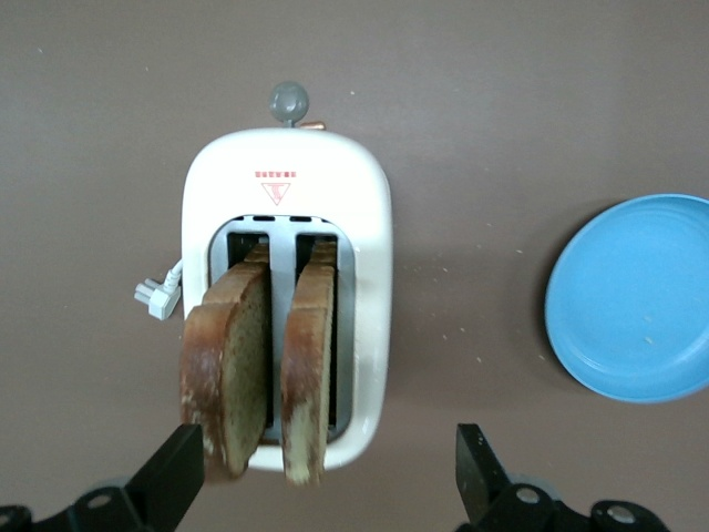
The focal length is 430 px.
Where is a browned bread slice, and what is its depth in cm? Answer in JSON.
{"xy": [308, 326], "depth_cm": 19.9}
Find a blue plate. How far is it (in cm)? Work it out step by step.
Location: (628, 283)
Edge pixels: (627, 202), (627, 400)
Apparent size = 400 − 202 = 198 px
Actual size ≈ 19.2 cm
Distance = focal length × actual size ÷ apparent size = 430 × 19.2 ÷ 198 = 41.7 cm
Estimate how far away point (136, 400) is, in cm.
45.3
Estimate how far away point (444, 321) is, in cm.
42.6
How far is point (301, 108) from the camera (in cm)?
25.6
